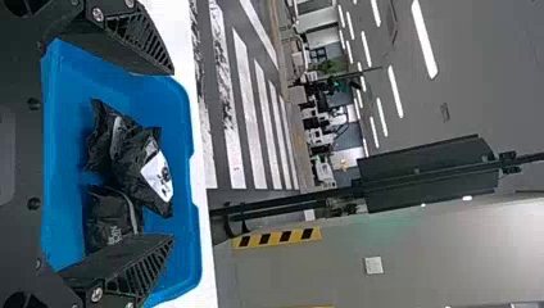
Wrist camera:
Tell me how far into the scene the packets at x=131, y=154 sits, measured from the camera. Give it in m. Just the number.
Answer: 0.35
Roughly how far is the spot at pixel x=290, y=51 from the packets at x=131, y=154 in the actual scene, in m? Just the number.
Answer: 7.86
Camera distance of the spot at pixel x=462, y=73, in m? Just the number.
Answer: 3.40
